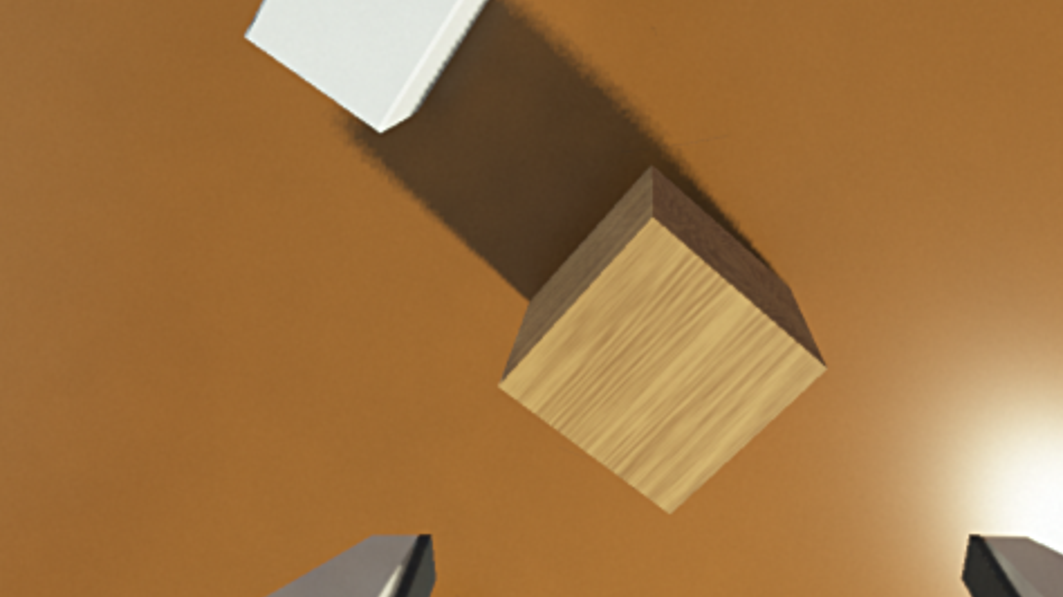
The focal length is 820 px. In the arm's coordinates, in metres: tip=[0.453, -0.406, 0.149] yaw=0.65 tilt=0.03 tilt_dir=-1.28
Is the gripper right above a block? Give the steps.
Block: at (662, 344)
Spot straight below the gripper: (680, 334)
Gap right in the image ≈ -0.005 m
Gap up in the image ≈ -0.003 m
Image right, in the arm's axes = (cos(yaw), sin(yaw)) = (cos(0.65), sin(0.65)) = (0.796, 0.605)
Image up, in the arm's axes = (-sin(yaw), cos(yaw)) = (-0.605, 0.796)
Move = gap right × image right + gap up × image up = -0.005 × (0.796, 0.605) + (-0.003) × (-0.605, 0.796) = (-0.002, -0.005) m
New position = tip + move = (0.453, -0.406) + (-0.002, -0.005) = (0.451, -0.411) m
Distance to move = √((-0.002)² + (-0.005)²) = 0.005 m
Lined up (within 0.02 m)? 0.005 < 0.02, so yes
